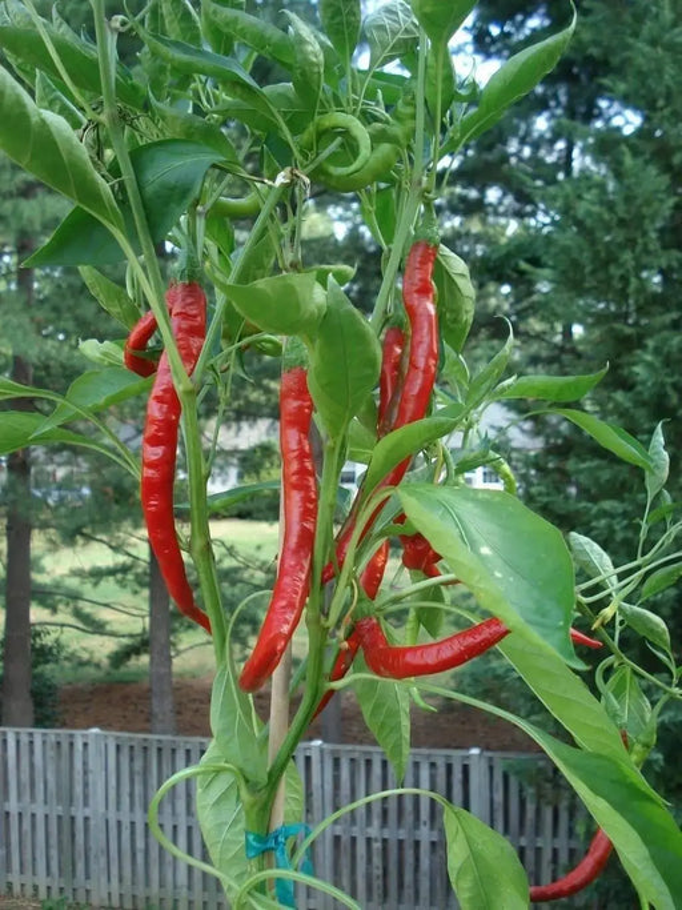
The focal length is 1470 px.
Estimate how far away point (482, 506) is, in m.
0.557
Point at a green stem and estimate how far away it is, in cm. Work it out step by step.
Position in the image: (312, 620)
Edge pixels: (269, 801), (339, 441)
Apparent size = √((339 − 269)² + (801 − 441)²) = 367 px
Physical size ≈ 16.0 cm
Distance = focal length × physical size ÷ apparent size = 1470 × 16.0 ÷ 367 = 64.1 cm
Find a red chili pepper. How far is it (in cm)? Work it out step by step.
Position in the image: (165, 445)
Edge pixels: (179, 283), (179, 608)
Apparent size = 608 − 283 = 325 px
Physical size ≈ 14.5 cm
Distance = focal length × physical size ÷ apparent size = 1470 × 14.5 ÷ 325 = 65.6 cm
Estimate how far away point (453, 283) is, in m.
0.762
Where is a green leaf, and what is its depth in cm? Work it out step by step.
Position in the image: (157, 193)
Edge pixels: (31, 265), (212, 148)
Apparent size = √((212 − 31)² + (265 − 148)²) = 216 px
Physical size ≈ 9.2 cm
Distance = focal length × physical size ÷ apparent size = 1470 × 9.2 ÷ 216 = 62.6 cm
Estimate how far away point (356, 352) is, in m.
0.571
